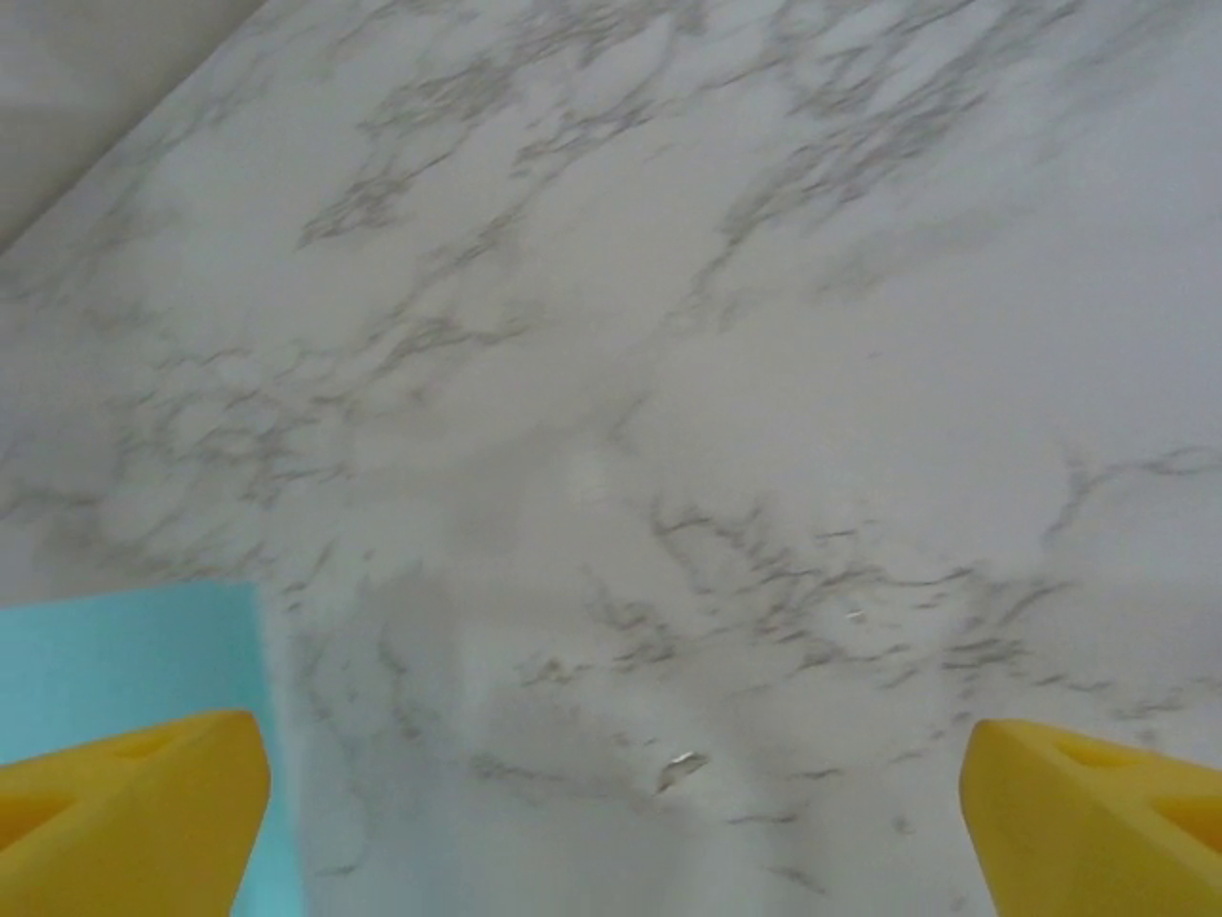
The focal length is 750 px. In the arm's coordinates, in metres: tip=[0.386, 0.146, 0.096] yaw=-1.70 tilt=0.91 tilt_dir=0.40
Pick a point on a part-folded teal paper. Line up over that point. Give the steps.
Part-folded teal paper: at (100, 667)
Where the gripper would land: (826, 737)
Error right in the picture ≈ -0.159 m
Error up in the picture ≈ 0.015 m
Picture right, in the arm's axes = (cos(yaw), sin(yaw)) = (cos(-1.70), sin(-1.70)) = (-0.129, -0.992)
Picture up, in the arm's axes = (-sin(yaw), cos(yaw)) = (0.992, -0.129)
Move = error right × picture right + error up × picture up = -0.159 × (-0.129, -0.992) + 0.015 × (0.992, -0.129) = (0.035, 0.156) m
Target = tip + move = (0.386, 0.146) + (0.035, 0.156) = (0.421, 0.302) m
Length of the move = √(0.035² + 0.156²) = 0.160 m
Lined up already (within 0.02 m)? 0.160 ≥ 0.02, so no
